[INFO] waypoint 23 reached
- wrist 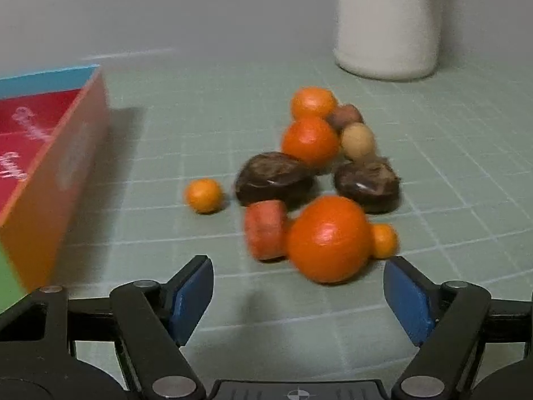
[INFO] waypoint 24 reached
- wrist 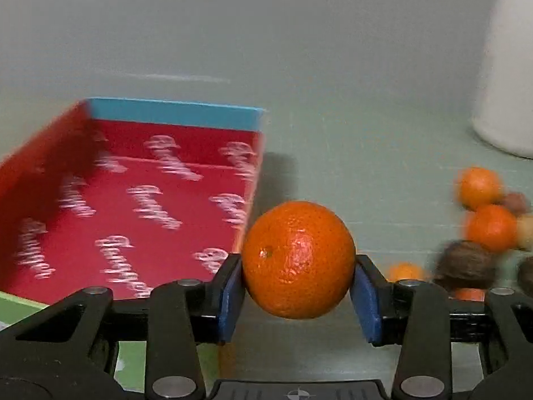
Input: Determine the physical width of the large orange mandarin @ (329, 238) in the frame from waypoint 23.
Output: 0.041 m.
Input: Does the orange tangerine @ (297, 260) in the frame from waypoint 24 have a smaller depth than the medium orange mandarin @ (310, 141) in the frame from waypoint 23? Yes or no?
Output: Yes.
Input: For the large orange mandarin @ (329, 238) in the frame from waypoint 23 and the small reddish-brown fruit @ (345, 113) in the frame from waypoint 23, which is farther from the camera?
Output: The small reddish-brown fruit.
